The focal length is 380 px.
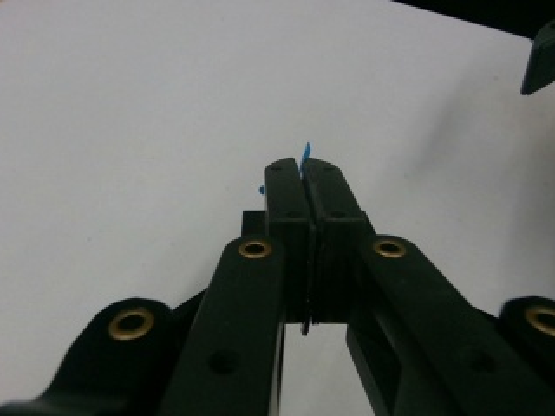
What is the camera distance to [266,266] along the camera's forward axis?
0.072m

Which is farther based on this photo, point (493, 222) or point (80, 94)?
point (80, 94)

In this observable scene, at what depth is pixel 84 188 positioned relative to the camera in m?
0.202

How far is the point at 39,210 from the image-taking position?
0.193 meters

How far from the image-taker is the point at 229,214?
0.639ft

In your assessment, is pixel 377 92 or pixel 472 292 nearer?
pixel 472 292

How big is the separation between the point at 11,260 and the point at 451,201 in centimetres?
22.3

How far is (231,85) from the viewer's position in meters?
0.253

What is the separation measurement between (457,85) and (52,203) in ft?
0.850

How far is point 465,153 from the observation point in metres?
0.220

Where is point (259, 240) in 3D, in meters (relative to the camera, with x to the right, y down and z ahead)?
(-0.004, 0.007, 0.080)

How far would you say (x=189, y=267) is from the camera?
0.580 feet

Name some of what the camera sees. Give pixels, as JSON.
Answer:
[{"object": "blue clip", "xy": [306, 155]}]

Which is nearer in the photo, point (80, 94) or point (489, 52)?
point (80, 94)

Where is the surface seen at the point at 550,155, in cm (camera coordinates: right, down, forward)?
(16.0, -3.1, 22.1)

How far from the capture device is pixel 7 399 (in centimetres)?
14.2

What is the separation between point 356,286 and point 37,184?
0.640 ft

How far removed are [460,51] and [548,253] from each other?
0.166m
